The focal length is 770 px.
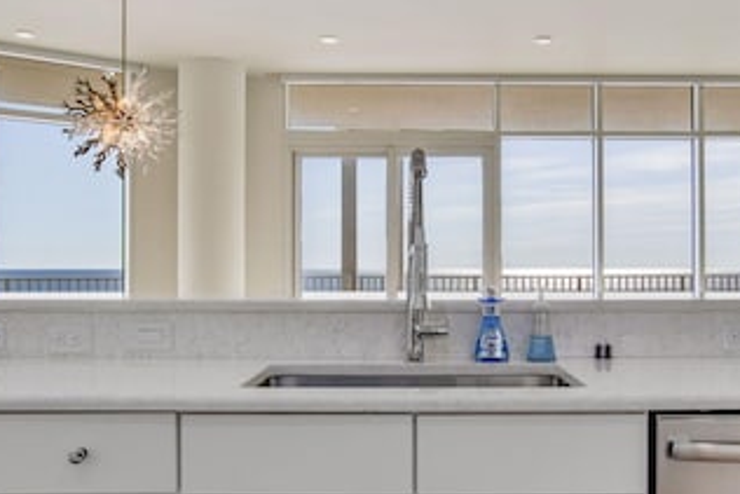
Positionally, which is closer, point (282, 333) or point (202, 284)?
point (282, 333)

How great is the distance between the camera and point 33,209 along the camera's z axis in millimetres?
6221

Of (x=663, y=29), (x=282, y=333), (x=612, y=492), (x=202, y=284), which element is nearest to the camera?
(x=612, y=492)

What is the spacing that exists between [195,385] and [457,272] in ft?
16.4

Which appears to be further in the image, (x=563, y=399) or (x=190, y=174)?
(x=190, y=174)

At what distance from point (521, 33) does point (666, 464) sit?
14.1 ft

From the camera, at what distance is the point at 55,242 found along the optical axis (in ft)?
20.7

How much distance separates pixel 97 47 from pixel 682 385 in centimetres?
546

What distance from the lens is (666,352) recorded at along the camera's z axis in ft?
7.05

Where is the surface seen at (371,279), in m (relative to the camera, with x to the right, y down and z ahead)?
(0.02, 0.29, 6.65)

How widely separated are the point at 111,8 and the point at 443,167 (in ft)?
9.50

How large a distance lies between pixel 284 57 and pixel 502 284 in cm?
257

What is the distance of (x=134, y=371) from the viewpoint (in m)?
1.97

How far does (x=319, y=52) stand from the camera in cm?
595

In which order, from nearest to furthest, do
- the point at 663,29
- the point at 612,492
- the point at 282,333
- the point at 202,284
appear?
the point at 612,492
the point at 282,333
the point at 663,29
the point at 202,284

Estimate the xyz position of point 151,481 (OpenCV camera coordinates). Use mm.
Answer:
(-439, 474, 1572)

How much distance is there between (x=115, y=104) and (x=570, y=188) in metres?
3.79

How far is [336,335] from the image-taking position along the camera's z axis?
221 centimetres

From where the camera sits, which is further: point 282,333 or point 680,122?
point 680,122

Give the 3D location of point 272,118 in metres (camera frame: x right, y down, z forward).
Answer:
(-0.81, -1.09, 6.69)

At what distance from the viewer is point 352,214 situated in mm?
6673

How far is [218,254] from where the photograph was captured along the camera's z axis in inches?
244

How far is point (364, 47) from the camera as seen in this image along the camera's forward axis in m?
5.80
